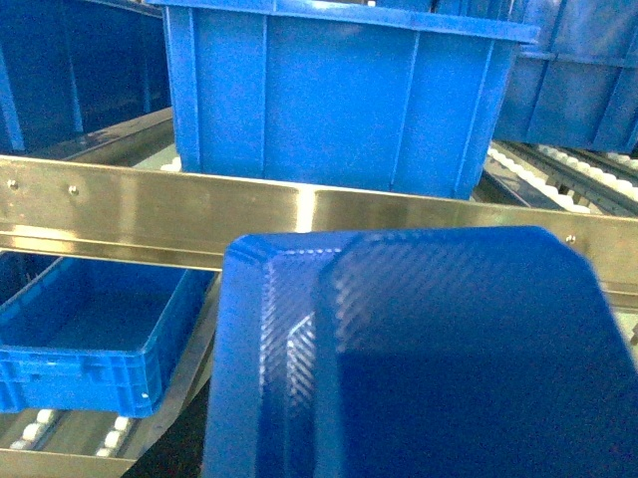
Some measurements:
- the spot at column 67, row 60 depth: 42.9 centimetres
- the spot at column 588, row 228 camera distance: 36.3 centimetres
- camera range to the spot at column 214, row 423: 6.8 centimetres
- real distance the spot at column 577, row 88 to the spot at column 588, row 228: 54.6 centimetres
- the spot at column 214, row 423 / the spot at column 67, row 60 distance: 50.2 centimetres
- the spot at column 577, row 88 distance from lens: 76.1 centimetres
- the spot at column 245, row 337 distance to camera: 7.4 centimetres
